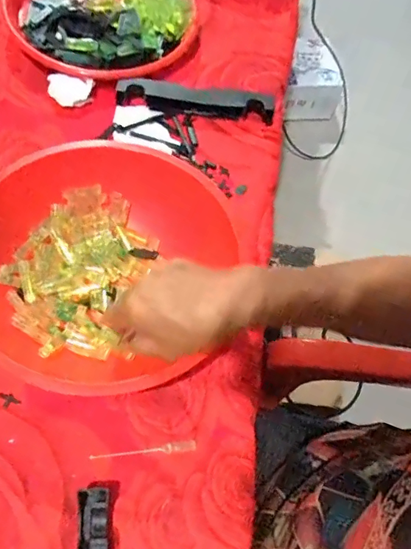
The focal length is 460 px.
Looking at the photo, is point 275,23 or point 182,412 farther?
point 275,23

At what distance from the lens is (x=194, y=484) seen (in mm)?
368

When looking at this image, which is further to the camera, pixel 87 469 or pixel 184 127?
pixel 184 127

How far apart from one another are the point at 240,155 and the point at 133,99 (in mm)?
153

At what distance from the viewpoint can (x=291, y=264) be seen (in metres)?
0.88

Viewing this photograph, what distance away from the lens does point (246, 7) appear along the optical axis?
2.411 ft

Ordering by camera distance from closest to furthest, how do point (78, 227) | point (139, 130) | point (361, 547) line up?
point (361, 547)
point (78, 227)
point (139, 130)

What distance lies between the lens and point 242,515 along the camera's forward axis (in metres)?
0.37

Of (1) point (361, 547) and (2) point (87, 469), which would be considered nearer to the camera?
(1) point (361, 547)

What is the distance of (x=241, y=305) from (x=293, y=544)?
17.7 cm

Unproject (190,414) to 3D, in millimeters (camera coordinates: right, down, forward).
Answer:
(-13, 124, 400)

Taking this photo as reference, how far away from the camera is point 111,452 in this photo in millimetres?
373

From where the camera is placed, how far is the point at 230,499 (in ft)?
1.22

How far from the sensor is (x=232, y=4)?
729 mm

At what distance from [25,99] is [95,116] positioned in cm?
9.6

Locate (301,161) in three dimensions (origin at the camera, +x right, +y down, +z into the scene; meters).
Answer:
(0.245, -0.291, 1.244)

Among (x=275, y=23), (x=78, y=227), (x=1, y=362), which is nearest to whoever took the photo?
(x=1, y=362)

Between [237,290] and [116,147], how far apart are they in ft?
0.73

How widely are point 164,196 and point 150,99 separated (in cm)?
19.2

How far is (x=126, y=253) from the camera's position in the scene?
465 mm

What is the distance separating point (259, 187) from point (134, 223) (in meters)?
0.17

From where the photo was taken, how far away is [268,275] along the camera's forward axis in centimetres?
34.1

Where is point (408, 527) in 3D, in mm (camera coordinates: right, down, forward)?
(103, 129, 232)
